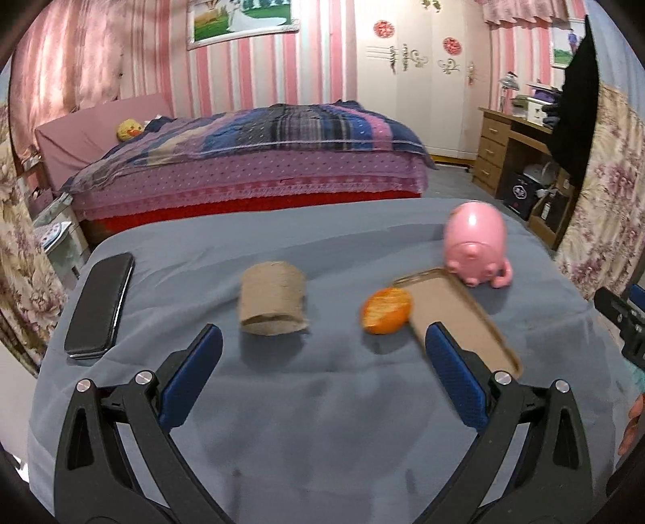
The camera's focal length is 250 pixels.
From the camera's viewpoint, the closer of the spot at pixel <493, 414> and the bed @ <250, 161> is the spot at pixel <493, 414>.
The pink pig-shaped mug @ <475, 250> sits 20 cm from the camera.
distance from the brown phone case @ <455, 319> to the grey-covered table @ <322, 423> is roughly 15 cm
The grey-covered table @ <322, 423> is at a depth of 14 cm.
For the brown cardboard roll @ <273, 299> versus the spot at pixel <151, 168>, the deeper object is the spot at pixel <151, 168>.
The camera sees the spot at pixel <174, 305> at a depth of 21 cm.
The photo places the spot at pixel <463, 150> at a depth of 227 cm.
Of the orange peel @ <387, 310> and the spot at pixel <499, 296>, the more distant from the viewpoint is the spot at pixel <499, 296>.
